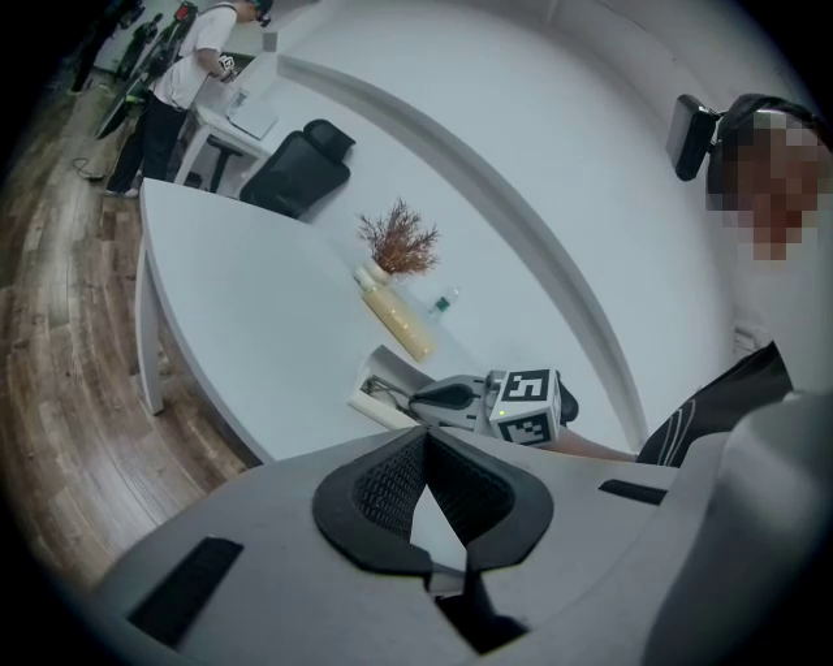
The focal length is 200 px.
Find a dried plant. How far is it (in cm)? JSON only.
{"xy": [397, 239], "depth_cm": 48.3}
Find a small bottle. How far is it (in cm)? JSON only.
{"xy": [452, 294], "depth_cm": 101.9}
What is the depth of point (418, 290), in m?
1.059
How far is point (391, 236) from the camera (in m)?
0.482
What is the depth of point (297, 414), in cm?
16.6
